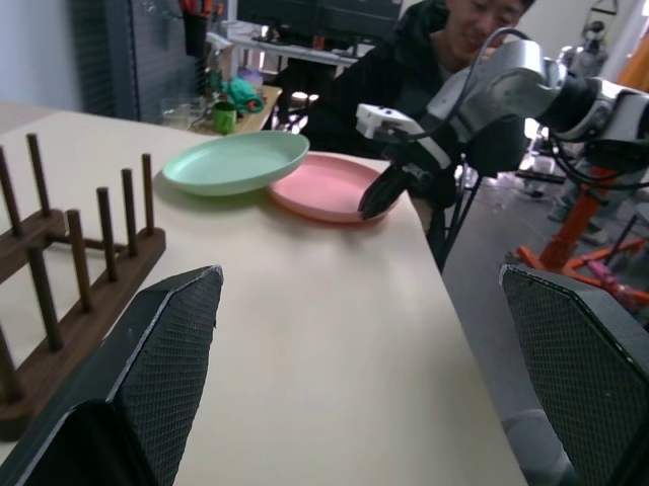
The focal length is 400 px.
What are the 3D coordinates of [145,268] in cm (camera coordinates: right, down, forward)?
(-14.0, 1.7, 31.4)

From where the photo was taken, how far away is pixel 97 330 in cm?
24.6

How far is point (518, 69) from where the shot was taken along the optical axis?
34.8 centimetres

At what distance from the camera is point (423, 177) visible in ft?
1.416

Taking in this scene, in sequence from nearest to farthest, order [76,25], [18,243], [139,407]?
1. [139,407]
2. [18,243]
3. [76,25]

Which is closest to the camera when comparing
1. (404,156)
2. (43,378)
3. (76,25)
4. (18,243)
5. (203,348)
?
(203,348)

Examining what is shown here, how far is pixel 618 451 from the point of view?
63 millimetres

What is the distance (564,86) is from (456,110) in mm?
98

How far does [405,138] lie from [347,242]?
0.126 metres

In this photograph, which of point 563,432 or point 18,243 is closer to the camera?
point 563,432

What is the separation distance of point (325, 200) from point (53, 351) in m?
0.345

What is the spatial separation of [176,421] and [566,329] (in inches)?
2.91

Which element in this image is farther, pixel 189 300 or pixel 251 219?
pixel 251 219

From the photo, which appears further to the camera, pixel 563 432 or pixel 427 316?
pixel 427 316

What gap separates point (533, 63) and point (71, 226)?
381mm

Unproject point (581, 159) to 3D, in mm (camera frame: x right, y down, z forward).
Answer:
(284, -97, 434)

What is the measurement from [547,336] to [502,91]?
34.8 cm

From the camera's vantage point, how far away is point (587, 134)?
39.1 cm

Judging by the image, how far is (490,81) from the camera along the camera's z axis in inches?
14.42

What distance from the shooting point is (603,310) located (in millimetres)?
73

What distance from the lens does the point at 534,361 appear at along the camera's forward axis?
8.8cm

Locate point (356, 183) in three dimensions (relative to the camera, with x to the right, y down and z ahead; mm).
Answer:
(47, -90, 570)

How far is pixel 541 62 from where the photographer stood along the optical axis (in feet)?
1.157
